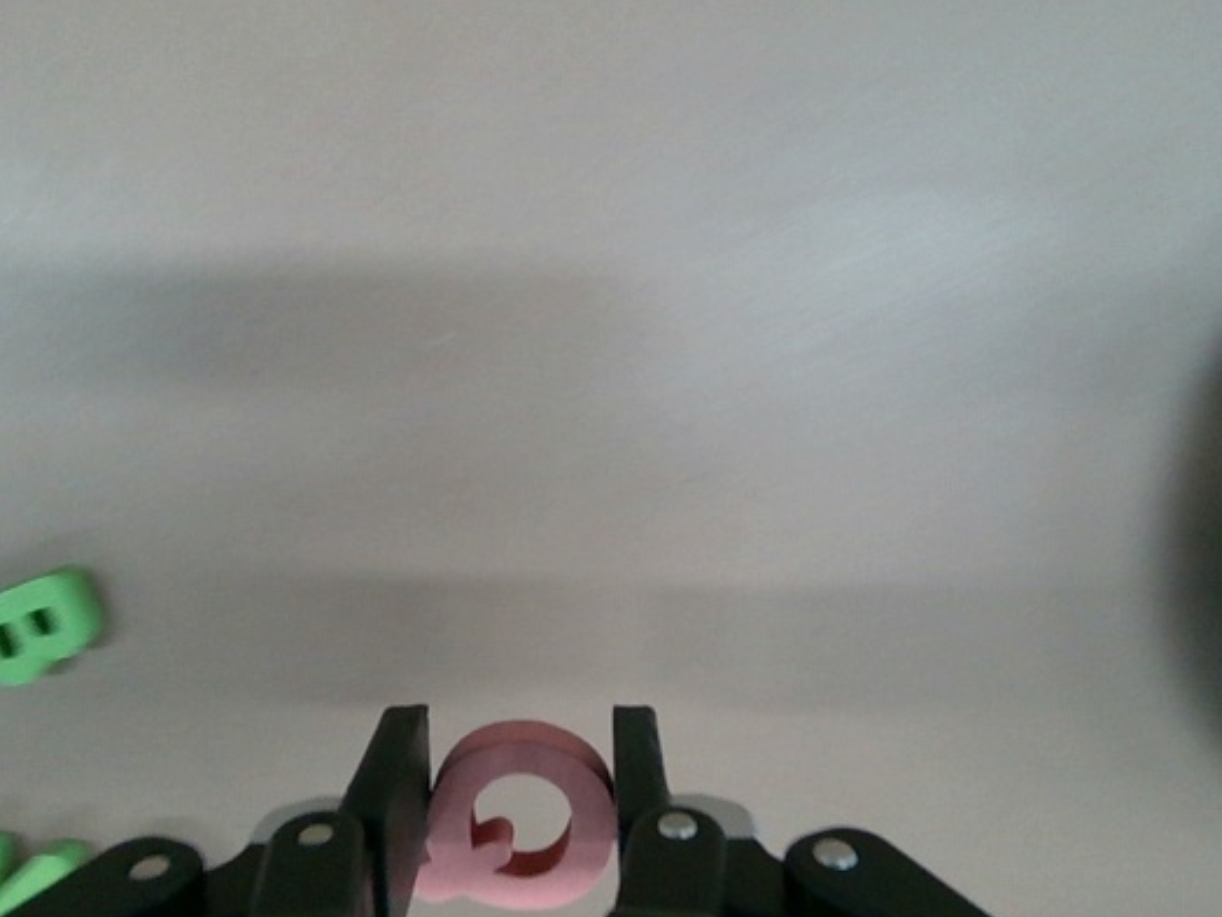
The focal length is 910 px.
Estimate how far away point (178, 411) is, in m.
0.229
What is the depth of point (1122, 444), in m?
0.232
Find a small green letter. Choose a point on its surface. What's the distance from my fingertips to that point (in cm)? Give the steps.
Where the fingertips would meet: pixel (517, 754), depth: about 16.4 cm
Small green letter: pixel (40, 621), depth: about 23.1 cm
Ahead = object depth - fingertip depth = 23.1 - 16.4 = 6.7 cm
Right of the fingertips: about -12.8 cm
Down from the fingertips: about -0.9 cm
Total distance = sqrt(ahead^2 + right^2 + down^2) = sqrt(6.7^2 + (-12.8)^2 + (-0.9)^2) = 14.5 cm
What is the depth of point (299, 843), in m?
0.113
